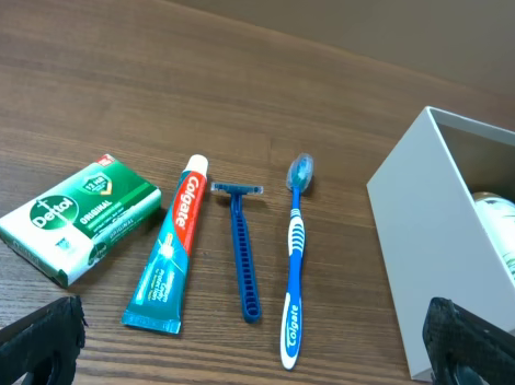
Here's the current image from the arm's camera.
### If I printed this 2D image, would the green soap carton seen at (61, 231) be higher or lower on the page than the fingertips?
higher

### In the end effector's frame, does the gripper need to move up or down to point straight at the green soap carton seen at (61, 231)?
down

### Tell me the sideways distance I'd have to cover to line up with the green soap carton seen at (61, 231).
117 millimetres to the left

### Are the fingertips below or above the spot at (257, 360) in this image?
above

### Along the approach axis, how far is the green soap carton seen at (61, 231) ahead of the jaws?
109 millimetres

